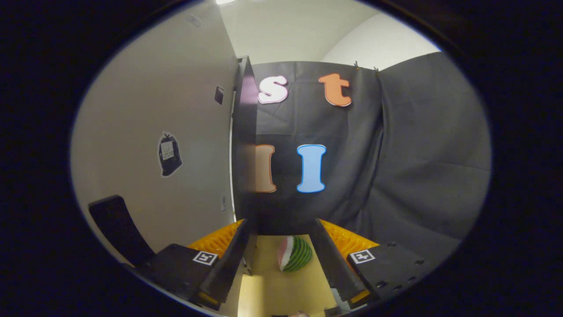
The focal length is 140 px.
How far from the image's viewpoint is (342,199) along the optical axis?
83.4cm

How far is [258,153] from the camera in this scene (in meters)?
0.796

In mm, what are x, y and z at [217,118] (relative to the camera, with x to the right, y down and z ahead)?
(-143, -111, 266)

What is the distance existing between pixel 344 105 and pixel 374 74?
429 mm

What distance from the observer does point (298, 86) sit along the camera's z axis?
0.736 m

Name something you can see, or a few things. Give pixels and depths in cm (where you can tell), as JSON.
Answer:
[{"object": "dark sticker", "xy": [169, 153]}, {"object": "white panel", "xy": [176, 110]}, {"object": "watermelon slice", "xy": [294, 254], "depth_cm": 55.7}, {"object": "orange basket", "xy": [347, 239]}, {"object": "pale yellow tabletop", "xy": [281, 290]}]

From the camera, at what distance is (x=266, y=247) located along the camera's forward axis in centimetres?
70.9

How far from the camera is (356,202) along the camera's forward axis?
847mm

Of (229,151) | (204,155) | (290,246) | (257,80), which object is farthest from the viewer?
(257,80)

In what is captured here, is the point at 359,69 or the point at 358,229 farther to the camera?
the point at 358,229

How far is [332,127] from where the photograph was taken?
2.542ft

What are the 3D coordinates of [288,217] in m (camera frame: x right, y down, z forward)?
(0.020, 0.390, 0.871)

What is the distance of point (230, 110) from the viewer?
0.327 meters

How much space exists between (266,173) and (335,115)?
0.560 metres

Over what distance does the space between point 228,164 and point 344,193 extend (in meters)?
0.721

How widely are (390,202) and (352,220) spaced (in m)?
0.350

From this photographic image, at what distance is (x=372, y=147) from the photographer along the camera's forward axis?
0.762 m

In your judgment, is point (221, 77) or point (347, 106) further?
point (347, 106)
